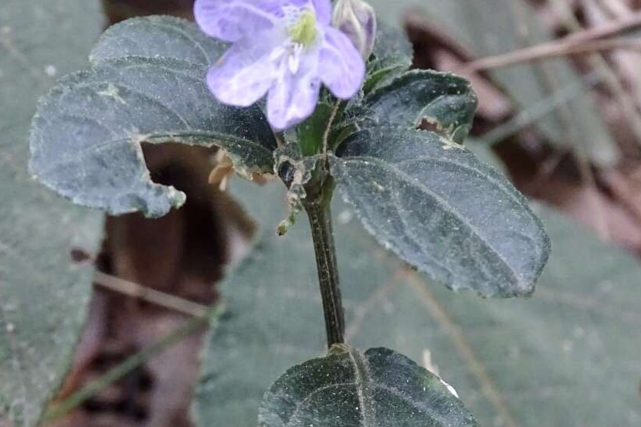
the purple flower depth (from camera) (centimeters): 13.8
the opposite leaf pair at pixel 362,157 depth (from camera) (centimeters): 13.5
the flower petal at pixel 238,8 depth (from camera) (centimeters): 13.7
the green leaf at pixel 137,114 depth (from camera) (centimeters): 13.0
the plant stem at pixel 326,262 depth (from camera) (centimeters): 14.0
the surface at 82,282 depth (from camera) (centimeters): 18.5
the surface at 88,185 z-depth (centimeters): 12.2
